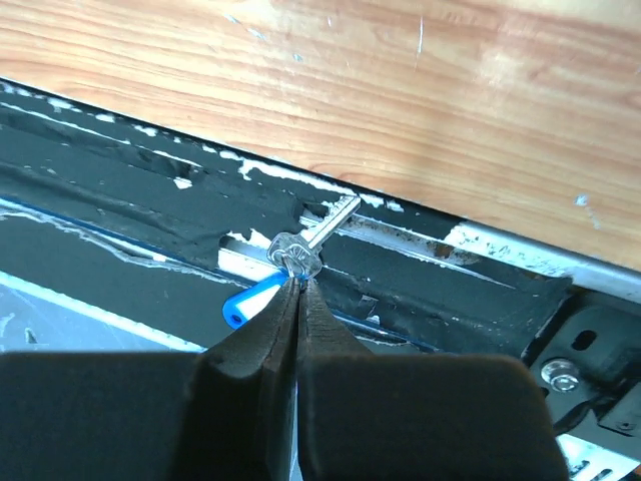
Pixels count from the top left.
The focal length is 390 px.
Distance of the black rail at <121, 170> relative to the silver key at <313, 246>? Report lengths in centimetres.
approx 9.7 centimetres

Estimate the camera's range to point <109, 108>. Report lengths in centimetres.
Approximately 16.4 centimetres.

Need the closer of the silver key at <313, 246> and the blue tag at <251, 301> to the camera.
The nearer one is the silver key.

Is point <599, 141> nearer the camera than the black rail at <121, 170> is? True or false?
True

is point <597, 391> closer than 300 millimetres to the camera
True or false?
True

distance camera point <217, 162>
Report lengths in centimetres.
Its depth is about 16.4 centimetres.

